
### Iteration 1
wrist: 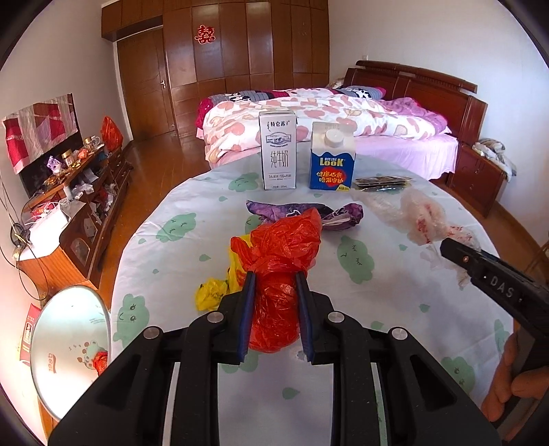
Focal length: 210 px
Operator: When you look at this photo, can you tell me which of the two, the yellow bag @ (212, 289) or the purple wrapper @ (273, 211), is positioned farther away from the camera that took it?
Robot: the purple wrapper

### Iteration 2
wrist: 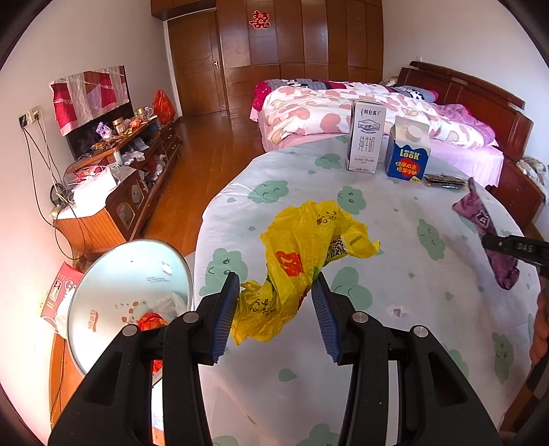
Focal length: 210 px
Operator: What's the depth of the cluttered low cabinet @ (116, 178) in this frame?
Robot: 80.6 cm
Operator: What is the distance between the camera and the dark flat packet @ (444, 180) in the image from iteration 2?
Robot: 30.8 cm
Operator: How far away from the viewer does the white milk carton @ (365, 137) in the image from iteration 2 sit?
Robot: 31.2 cm
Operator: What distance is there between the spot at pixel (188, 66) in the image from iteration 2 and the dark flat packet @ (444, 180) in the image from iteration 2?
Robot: 404.7 cm
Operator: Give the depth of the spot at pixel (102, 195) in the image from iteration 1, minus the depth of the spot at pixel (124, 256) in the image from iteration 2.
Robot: 90.8 cm
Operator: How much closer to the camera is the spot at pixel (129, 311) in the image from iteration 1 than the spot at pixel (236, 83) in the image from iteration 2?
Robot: 252.1 cm
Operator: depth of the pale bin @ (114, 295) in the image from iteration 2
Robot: 27.0 cm
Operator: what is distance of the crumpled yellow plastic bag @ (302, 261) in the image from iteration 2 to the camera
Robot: 10.8 cm
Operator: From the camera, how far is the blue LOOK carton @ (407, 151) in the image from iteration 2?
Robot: 30.3 cm
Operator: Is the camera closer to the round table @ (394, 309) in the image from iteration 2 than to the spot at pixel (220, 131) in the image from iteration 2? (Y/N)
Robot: Y
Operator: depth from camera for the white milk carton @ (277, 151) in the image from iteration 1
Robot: 31.4 cm
